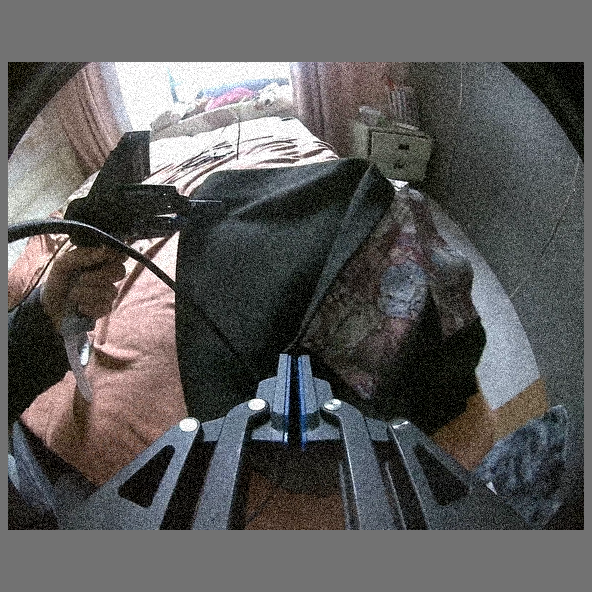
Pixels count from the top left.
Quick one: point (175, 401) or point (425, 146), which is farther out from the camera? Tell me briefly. It would be point (425, 146).
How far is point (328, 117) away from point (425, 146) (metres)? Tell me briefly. Roughly 0.702 m in a straight line.
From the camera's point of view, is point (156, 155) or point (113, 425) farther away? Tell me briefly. point (156, 155)
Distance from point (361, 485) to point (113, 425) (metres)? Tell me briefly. Straight line: 0.230 m.
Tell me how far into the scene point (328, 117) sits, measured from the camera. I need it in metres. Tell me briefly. Approximately 1.190 m.
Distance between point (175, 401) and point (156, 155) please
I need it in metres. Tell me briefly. I'd say 1.610 m.
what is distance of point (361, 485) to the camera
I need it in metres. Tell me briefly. The depth is 0.044 m.
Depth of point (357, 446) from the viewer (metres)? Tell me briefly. 0.058 m, roughly.
